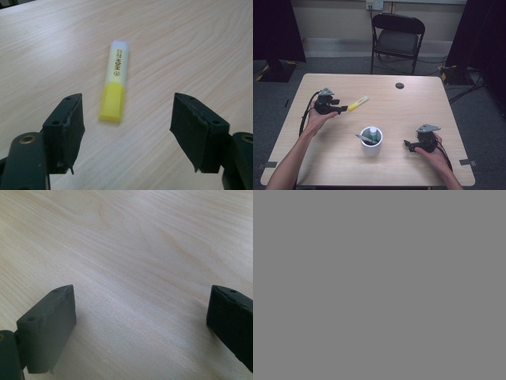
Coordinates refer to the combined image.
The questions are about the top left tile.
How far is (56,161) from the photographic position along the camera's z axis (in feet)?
0.225

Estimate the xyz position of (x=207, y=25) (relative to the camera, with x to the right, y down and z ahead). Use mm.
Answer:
(148, -128, 328)

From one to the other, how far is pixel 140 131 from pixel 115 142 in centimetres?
2.9

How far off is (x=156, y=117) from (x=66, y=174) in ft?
0.350

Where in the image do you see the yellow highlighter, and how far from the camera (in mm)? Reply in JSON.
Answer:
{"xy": [115, 81], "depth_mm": 194}

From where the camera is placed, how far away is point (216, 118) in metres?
0.077

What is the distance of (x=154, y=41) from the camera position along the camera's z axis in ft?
0.894

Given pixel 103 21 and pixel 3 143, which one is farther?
pixel 103 21

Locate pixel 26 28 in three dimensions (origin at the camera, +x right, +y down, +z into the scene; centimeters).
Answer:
(-14.7, -9.8, 23.8)

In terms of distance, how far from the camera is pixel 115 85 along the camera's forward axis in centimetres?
19.0

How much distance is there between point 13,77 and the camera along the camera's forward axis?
0.188 meters

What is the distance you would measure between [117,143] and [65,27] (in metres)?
0.195

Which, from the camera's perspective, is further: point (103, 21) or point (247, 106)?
point (103, 21)

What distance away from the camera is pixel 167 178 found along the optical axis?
0.517 feet

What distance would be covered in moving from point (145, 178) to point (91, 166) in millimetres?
50

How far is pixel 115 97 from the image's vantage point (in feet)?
0.594

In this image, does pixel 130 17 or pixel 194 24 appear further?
pixel 194 24

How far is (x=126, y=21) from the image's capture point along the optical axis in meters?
0.291
